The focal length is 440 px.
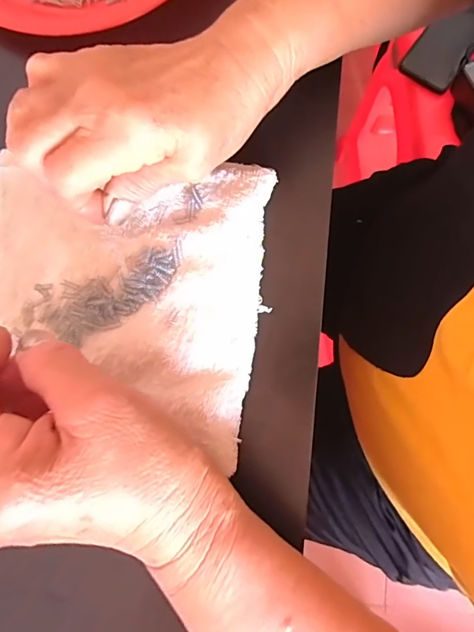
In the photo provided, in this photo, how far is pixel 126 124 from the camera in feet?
0.629

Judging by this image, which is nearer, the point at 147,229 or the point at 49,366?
the point at 49,366

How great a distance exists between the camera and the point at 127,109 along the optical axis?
18.9 cm

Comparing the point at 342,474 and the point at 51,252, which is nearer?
the point at 51,252

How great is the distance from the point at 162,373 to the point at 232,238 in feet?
0.285

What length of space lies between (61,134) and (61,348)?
99 mm

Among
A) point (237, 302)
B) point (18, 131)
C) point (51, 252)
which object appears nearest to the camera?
point (18, 131)

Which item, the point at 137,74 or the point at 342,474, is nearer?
the point at 137,74

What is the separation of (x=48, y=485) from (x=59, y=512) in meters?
0.013

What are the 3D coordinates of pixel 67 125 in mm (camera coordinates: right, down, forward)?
(-77, -91, 208)

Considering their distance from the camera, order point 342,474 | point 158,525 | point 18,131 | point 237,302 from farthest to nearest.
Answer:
point 342,474 > point 237,302 > point 18,131 > point 158,525

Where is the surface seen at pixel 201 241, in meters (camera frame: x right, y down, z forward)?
(-0.019, -0.047, 0.261)

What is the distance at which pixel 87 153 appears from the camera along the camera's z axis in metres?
0.204

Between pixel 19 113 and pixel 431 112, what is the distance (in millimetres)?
538

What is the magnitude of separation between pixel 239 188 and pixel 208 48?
0.260 ft

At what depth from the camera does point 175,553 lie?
20.2 centimetres

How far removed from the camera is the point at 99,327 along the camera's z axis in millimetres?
272

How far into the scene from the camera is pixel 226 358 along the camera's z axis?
25.8cm

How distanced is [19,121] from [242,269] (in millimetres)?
135

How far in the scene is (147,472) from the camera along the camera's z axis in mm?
191

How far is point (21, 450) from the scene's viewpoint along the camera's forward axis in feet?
0.574

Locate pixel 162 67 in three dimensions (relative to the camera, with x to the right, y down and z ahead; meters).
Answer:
(-0.034, -0.119, 0.202)

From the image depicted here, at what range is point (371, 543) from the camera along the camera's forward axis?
42.4 centimetres
